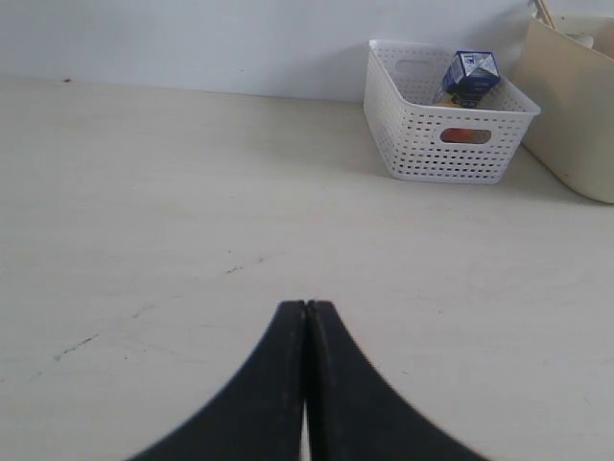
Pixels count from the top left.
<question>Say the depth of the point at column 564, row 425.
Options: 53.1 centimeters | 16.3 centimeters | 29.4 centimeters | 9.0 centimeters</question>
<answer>29.4 centimeters</answer>
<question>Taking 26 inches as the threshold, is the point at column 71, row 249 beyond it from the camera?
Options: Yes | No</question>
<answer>No</answer>
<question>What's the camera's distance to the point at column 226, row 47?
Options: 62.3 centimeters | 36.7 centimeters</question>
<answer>62.3 centimeters</answer>
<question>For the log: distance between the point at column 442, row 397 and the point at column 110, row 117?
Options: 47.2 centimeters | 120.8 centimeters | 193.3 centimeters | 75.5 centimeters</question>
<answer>47.2 centimeters</answer>
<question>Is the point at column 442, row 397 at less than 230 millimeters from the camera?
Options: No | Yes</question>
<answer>No</answer>
